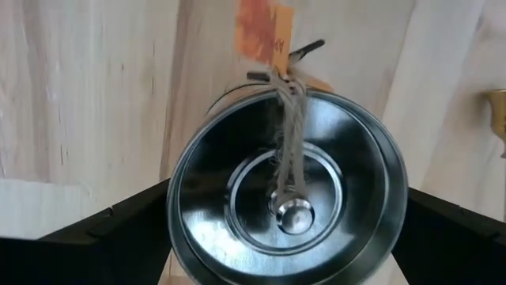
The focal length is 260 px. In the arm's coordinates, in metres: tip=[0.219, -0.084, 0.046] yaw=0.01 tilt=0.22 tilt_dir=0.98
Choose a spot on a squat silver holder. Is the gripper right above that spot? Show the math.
Squat silver holder: at (288, 197)
Going straight down, the gripper lands at: (278, 189)
Gap right in the picture ≈ -0.004 m
Gap up in the picture ≈ 0.009 m (as if seen from straight overhead; perspective puts the point's pixel below the landing spot)
Picture right, in the arm's axes = (cos(yaw), sin(yaw)) = (cos(0.01), sin(0.01)) = (1.000, 0.010)
Picture up, in the arm's axes = (-sin(yaw), cos(yaw)) = (-0.010, 1.000)
Move = gap right × picture right + gap up × picture up = -0.004 × (1.000, 0.010) + 0.009 × (-0.010, 1.000) = (-0.004, 0.009) m
Goal = tip + move = (0.219, -0.084) + (-0.004, 0.009) = (0.215, -0.075) m
Length of the move = √((-0.004)² + 0.009²) = 0.010 m
Lined up (within 0.02 m)? 0.010 < 0.02, so yes
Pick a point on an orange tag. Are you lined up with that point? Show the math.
Orange tag: at (261, 28)
Going straight down, the gripper lands at: (278, 189)
Gap right in the picture ≈ 0.001 m
Gap up in the picture ≈ 0.079 m
Picture right, in the arm's axes = (cos(yaw), sin(yaw)) = (cos(0.01), sin(0.01)) = (1.000, 0.010)
Picture up, in the arm's axes = (-sin(yaw), cos(yaw)) = (-0.010, 1.000)
Move = gap right × picture right + gap up × picture up = 0.001 × (1.000, 0.010) + 0.079 × (-0.010, 1.000) = (0.000, 0.079) m
Goal = tip + move = (0.219, -0.084) + (0.000, 0.079) = (0.219, -0.005) m
Length of the move = √(0.000² + 0.079²) = 0.079 m
Lined up (within 0.02 m)? 0.079 ≥ 0.02, so no
